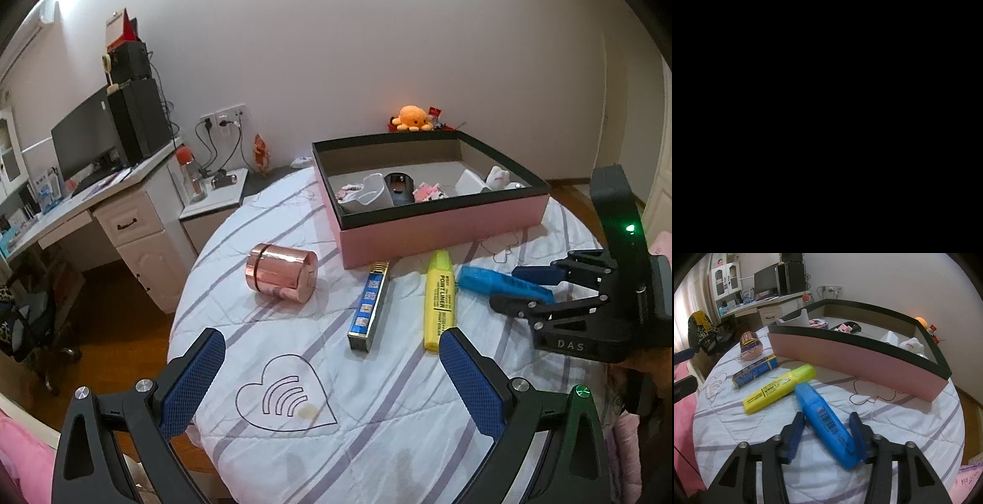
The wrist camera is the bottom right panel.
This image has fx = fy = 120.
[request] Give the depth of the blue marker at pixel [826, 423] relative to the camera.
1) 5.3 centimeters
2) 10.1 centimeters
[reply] 2) 10.1 centimeters
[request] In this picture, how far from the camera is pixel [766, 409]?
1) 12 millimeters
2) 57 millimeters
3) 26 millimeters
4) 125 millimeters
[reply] 4) 125 millimeters
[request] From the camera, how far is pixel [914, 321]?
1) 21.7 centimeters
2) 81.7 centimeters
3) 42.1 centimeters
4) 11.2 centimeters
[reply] 1) 21.7 centimeters
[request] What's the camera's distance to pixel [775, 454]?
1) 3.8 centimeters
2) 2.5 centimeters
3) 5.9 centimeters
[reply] 3) 5.9 centimeters
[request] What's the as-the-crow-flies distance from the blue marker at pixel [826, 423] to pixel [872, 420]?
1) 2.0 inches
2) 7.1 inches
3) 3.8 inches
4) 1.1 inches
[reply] 1) 2.0 inches
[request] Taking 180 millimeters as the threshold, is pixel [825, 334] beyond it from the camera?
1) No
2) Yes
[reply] 1) No
